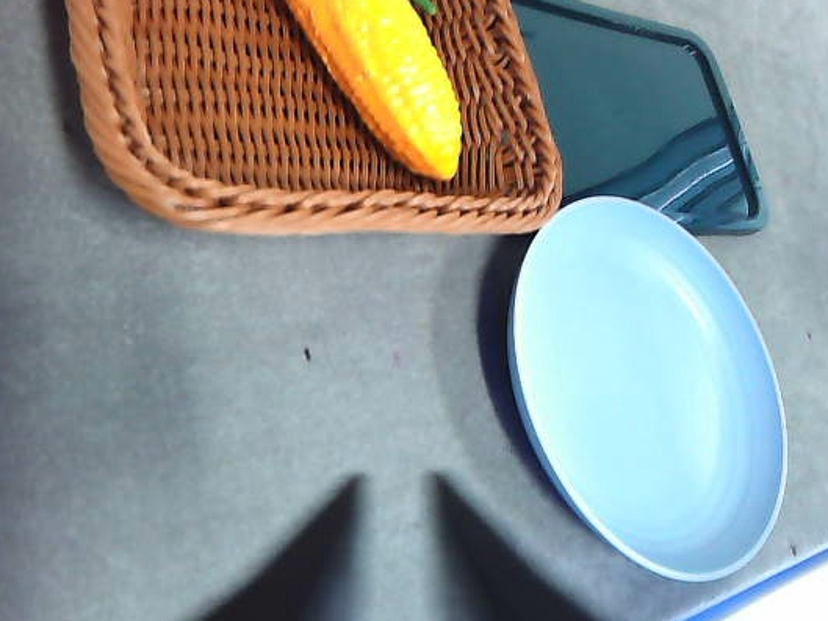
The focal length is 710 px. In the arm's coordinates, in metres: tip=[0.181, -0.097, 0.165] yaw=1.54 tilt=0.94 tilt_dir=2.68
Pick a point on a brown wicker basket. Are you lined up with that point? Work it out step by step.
Brown wicker basket: at (218, 116)
Going straight down, the gripper lands at: (180, 584)
Offset right in the picture ≈ -0.016 m, after correcting for the viewing angle (in raw pixels, the point is right of the landing spot)
Offset up in the picture ≈ 0.180 m
Picture right, in the arm's axes = (cos(yaw), sin(yaw)) = (cos(1.54), sin(1.54)) = (0.031, 1.000)
Picture up, in the arm's axes = (-sin(yaw), cos(yaw)) = (-1.000, 0.031)
Move = offset right × picture right + offset up × picture up = -0.016 × (0.031, 1.000) + 0.180 × (-1.000, 0.031) = (-0.180, -0.010) m
New position = tip + move = (0.181, -0.097) + (-0.180, -0.010) = (0.001, -0.107) m
Distance to move = √((-0.180)² + (-0.010)²) = 0.180 m
Lined up (within 0.02 m)? 0.180 ≥ 0.02, so no
